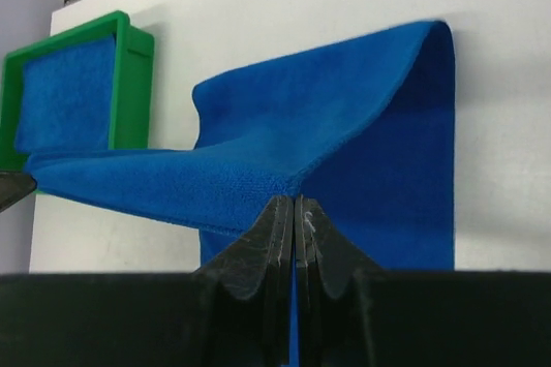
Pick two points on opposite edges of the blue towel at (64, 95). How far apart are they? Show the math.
Actual span ≈ 16.0 cm
Edges: (60, 149), (69, 48)
Span in the image = √((69 - 60)² + (149 - 48)²) = 101 px
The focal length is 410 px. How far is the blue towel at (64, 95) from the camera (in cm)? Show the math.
Depth = focal length × actual span / span in the image = 410 × 16.0 / 101 = 65.0 cm
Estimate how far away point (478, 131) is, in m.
0.321
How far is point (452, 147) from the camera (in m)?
0.331
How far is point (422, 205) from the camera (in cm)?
33.4
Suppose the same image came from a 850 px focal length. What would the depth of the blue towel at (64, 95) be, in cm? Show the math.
Depth = focal length × actual span / span in the image = 850 × 16.0 / 101 = 134.7 cm
